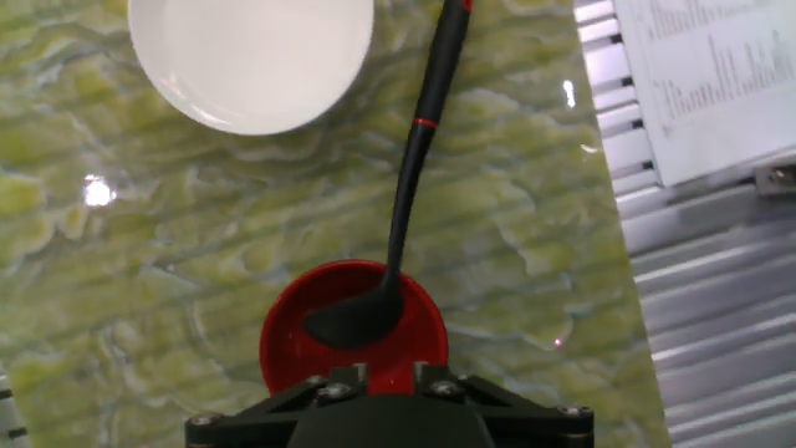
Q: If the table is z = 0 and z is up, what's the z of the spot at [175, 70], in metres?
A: It's 0.056 m up.
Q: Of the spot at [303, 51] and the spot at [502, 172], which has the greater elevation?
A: It's the spot at [303, 51].
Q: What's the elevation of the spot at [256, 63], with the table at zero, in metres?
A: It's 0.025 m up.
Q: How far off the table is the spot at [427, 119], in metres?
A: Its height is 0.024 m.
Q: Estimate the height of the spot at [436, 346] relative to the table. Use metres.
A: It's 0.046 m up.
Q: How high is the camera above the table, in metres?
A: It's 0.521 m up.
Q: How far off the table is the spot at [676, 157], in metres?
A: It's 0.000 m up.
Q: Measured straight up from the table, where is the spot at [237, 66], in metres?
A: Its height is 0.027 m.
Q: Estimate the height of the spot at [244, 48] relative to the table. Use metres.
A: Its height is 0.024 m.
